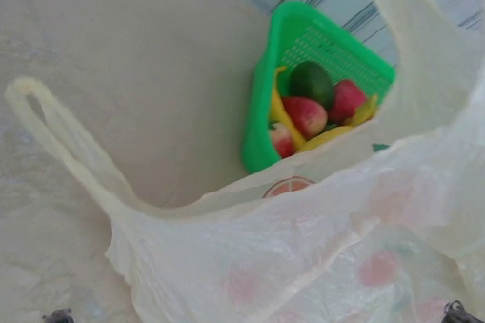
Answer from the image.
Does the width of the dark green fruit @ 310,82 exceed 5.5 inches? no
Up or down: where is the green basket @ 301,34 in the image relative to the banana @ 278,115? up
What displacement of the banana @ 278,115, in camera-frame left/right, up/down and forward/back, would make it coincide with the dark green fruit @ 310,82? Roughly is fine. right 2 inches, up 2 inches and forward 1 inch
